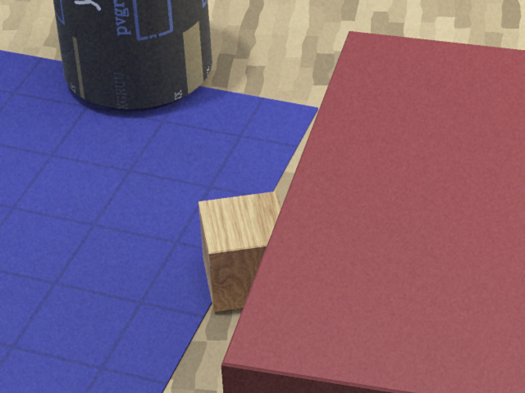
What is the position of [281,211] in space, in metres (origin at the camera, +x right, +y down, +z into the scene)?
(0.007, 0.005, 0.575)

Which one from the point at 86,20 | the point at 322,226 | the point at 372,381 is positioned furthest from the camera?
the point at 86,20

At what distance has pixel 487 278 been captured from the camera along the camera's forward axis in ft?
1.782

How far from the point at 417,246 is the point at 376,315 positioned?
0.037m

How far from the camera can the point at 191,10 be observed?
2.496 ft

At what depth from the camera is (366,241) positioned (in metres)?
0.560

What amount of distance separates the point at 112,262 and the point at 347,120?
0.471ft

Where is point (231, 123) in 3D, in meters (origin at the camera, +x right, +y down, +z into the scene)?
(-0.015, -0.036, 0.776)

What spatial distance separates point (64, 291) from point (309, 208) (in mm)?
157

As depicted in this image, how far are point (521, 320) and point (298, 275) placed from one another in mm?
78

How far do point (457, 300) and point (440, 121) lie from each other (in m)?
0.100

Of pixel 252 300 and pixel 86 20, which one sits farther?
pixel 86 20

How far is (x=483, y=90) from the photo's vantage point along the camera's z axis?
62.6cm

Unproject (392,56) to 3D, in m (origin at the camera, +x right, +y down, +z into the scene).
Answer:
(0.053, -0.057, 0.647)

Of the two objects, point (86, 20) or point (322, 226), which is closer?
point (322, 226)

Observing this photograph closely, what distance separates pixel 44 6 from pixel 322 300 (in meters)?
0.381

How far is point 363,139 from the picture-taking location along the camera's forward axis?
23.83 inches

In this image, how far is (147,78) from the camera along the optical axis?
767 mm

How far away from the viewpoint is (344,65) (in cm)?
64.3

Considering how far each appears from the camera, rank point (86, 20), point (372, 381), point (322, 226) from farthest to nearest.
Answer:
point (86, 20) > point (322, 226) > point (372, 381)

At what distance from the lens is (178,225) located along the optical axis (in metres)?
0.719

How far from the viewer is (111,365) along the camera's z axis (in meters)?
0.652
